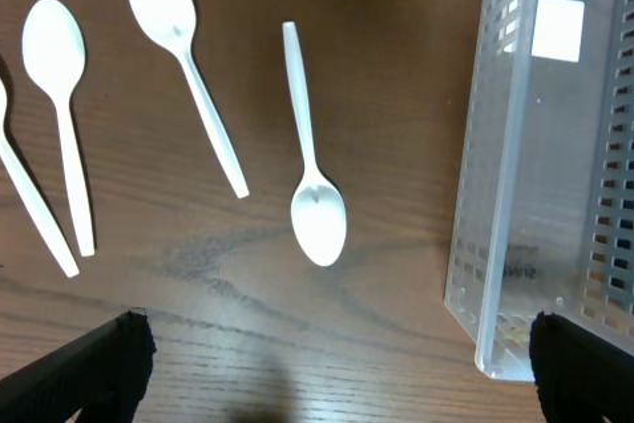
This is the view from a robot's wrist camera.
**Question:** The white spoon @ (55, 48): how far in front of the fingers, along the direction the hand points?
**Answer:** 0.214 meters

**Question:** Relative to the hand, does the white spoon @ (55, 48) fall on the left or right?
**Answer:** left

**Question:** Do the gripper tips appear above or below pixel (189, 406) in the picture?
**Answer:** above

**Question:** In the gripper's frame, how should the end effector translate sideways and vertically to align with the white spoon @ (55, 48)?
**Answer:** 0.181 meters left, then 0.030 meters up

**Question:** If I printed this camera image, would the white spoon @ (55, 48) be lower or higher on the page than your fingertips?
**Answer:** higher

